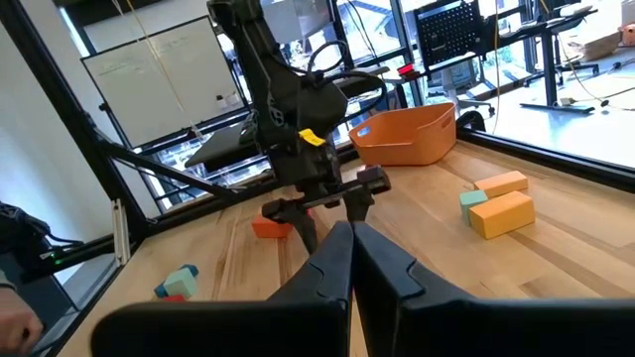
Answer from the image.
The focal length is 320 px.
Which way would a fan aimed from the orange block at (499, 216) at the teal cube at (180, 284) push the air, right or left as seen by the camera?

left

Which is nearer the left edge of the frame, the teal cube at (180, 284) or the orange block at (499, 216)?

the teal cube

